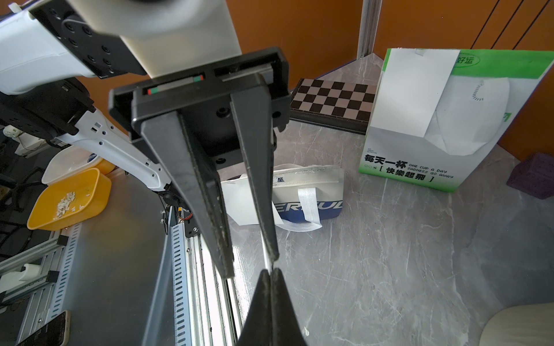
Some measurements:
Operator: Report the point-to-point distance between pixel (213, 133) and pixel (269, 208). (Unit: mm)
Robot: around 60 millimetres
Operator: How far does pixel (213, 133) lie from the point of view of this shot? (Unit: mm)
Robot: around 122 millimetres
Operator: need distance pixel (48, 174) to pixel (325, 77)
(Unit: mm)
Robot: around 1101 millimetres
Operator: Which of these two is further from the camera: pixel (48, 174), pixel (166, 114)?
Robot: pixel (48, 174)
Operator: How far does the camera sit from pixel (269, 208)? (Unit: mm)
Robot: around 93 millimetres
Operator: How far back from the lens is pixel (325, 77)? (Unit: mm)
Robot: around 739 millimetres
